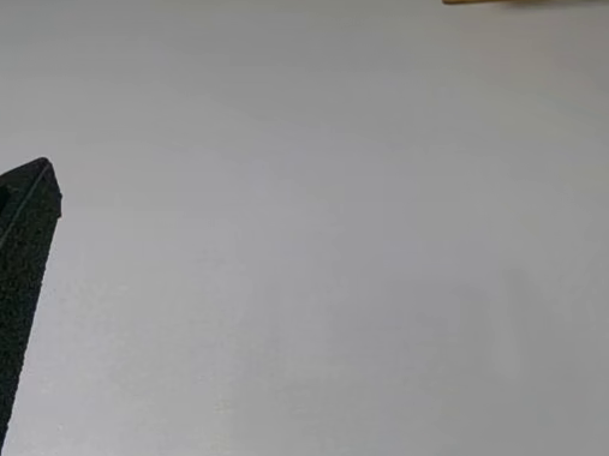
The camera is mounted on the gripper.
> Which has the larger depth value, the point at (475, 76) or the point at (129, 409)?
Looks like the point at (475, 76).
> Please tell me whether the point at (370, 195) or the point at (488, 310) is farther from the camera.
The point at (370, 195), it's more distant.
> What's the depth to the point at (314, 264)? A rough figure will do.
Its depth is about 314 mm.
